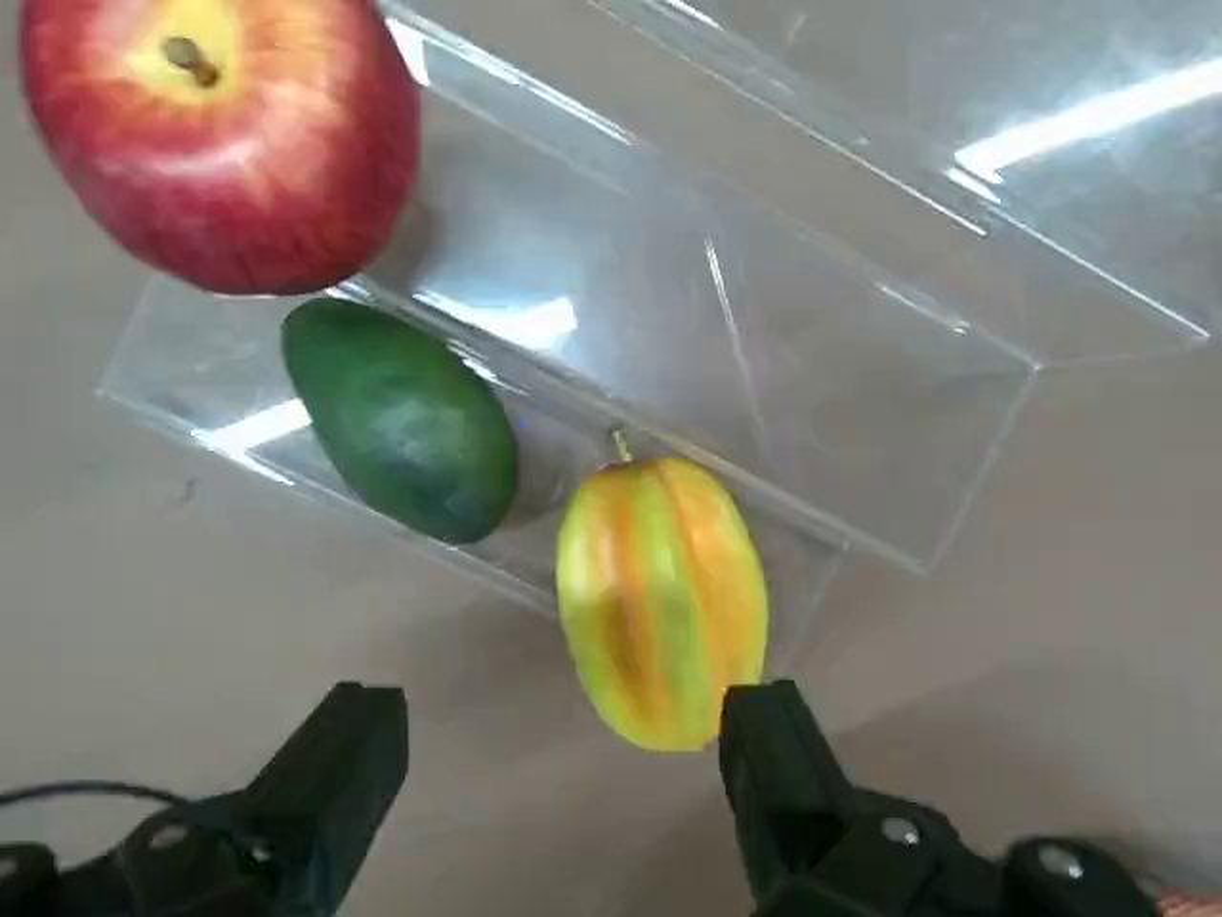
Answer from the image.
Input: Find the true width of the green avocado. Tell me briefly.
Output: 53mm, roughly.
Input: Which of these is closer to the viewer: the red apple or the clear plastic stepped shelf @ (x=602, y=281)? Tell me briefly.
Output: Going with the red apple.
